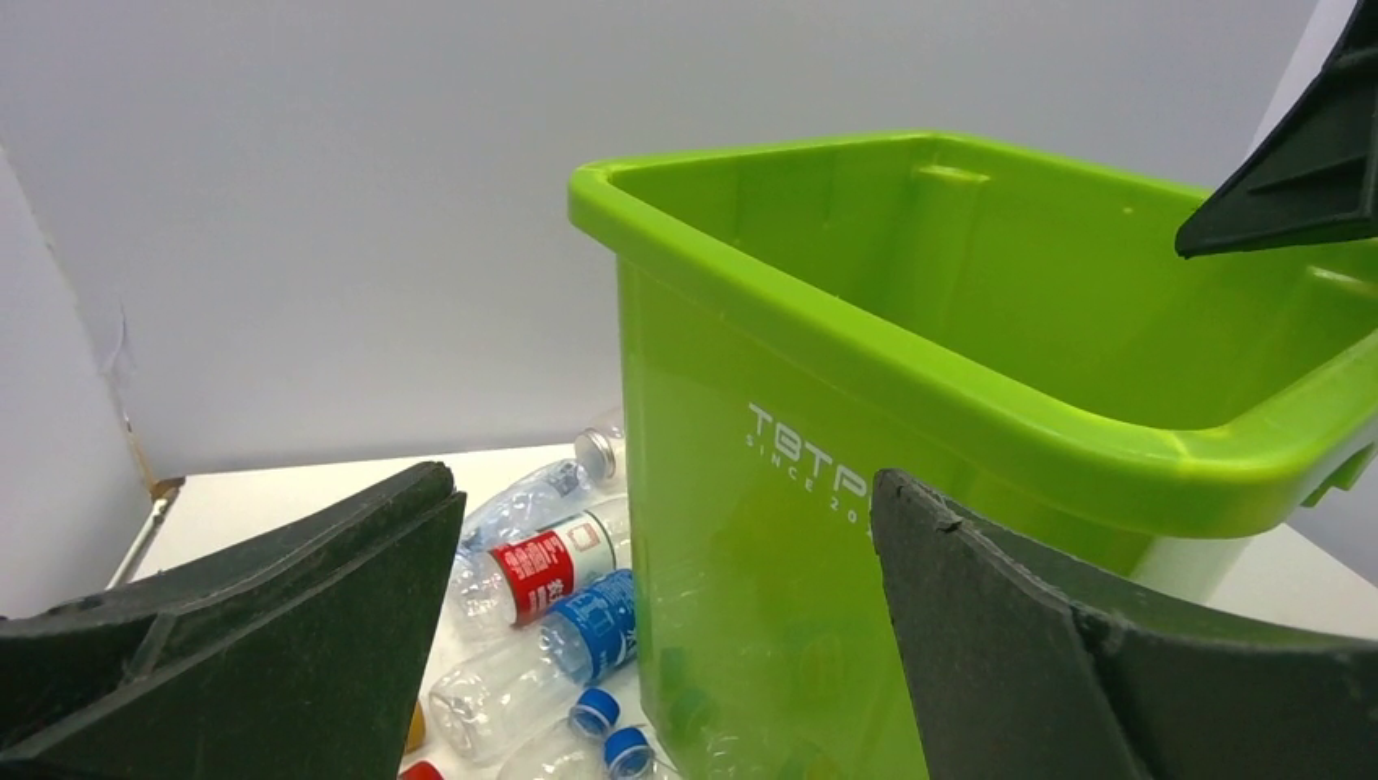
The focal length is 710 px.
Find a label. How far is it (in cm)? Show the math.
Pixel: (553, 561)
Edges: (510, 586), (612, 543)
Apparent size = sqrt((612 - 510)**2 + (586 - 543)**2) = 111 px
True size ~ 9.3 cm
Depth = focal length * true size / apparent size = 710 * 9.3 / 111 = 59.5 cm
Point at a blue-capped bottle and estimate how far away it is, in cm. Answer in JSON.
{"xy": [528, 675], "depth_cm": 52.6}
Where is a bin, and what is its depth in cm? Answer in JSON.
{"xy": [915, 304], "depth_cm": 50.1}
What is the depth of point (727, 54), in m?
0.618
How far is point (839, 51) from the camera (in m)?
0.639
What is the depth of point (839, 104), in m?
0.664
